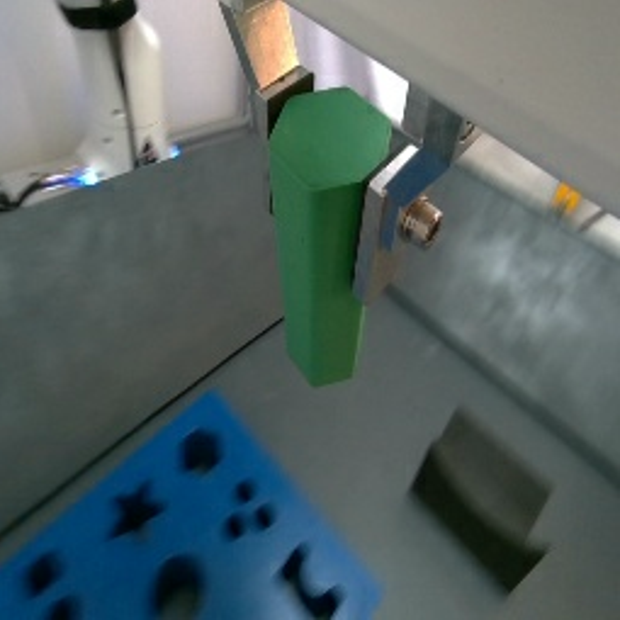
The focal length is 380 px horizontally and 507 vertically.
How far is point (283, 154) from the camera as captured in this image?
0.12 metres

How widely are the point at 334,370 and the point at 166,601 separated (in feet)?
0.88

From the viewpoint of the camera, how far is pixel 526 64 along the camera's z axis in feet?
0.20

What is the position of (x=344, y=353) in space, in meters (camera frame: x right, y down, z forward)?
(0.016, 0.015, 0.178)

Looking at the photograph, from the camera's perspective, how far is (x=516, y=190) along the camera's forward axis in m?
0.61

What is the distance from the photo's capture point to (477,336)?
58.8cm

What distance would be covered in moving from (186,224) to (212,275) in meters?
0.06

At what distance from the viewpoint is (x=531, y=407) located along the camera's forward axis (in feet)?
1.80

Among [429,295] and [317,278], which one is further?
[429,295]

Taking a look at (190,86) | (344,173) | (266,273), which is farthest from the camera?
(190,86)

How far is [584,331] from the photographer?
0.54m

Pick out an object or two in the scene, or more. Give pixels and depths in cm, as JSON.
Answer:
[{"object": "board shows", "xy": [96, 521], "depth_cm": 31.7}]

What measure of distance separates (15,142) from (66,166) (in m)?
0.09

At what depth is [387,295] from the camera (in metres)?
0.66

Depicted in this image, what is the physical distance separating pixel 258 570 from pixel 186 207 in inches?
12.98

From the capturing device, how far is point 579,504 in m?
0.47

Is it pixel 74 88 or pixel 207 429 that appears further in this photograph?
pixel 74 88

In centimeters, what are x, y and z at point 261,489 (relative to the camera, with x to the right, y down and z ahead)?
(-4.6, 12.8, 35.9)
